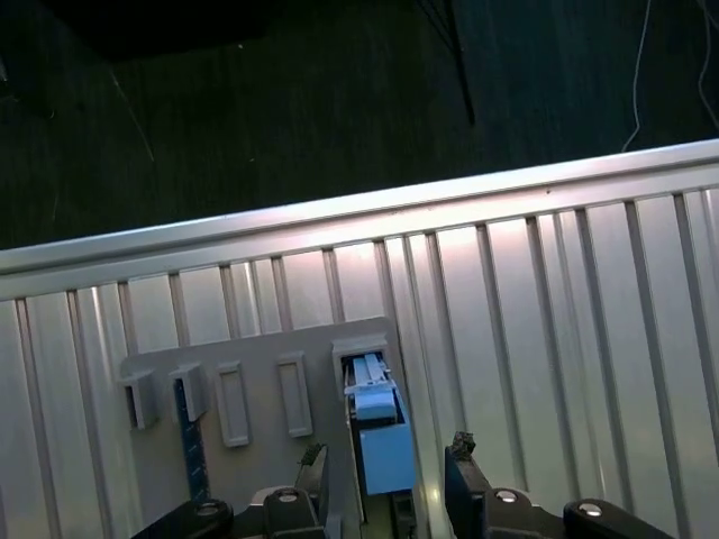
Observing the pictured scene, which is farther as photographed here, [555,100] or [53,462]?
[555,100]

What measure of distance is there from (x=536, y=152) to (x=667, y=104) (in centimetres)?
39.1

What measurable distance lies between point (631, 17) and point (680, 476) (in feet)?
4.296

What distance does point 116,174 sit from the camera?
113.8cm

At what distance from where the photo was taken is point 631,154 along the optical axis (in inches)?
13.55

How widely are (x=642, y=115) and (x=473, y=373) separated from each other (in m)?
1.185

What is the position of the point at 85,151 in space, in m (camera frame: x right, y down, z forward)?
(-0.709, -0.320, 1.139)

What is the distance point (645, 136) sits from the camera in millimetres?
1172

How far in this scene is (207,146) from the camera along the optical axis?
3.751 ft

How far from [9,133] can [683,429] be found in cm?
148.7

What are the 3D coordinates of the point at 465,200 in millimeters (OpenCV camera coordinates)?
(82, -57, 343)

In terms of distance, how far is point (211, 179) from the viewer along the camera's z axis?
44.88 inches

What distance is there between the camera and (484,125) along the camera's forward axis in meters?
1.164

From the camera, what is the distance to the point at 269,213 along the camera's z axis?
338 mm

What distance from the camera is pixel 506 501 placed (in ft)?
0.348

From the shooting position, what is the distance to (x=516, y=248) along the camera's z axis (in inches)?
13.49

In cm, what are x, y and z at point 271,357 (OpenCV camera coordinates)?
(-6.5, 6.2, 32.9)

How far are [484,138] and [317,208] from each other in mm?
948

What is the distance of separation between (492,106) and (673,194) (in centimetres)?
91.2

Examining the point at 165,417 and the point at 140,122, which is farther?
the point at 140,122

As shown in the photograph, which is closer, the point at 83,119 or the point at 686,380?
the point at 686,380
